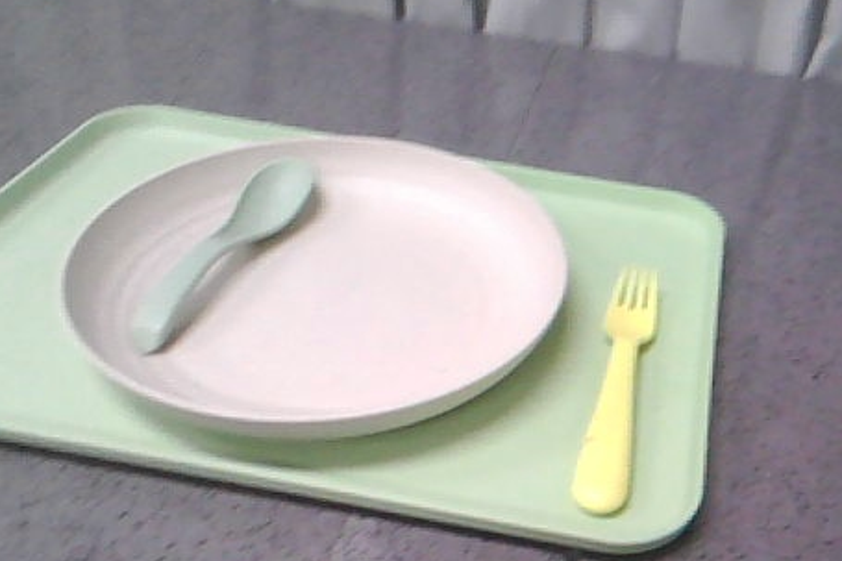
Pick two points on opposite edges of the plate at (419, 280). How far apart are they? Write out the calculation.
Physical size: about 21.7 cm
Edges: (63, 287), (565, 287)
Size in the image = 565 - 63 = 502 px
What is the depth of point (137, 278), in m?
0.441
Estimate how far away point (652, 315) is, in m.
0.445
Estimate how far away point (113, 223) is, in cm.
43.8
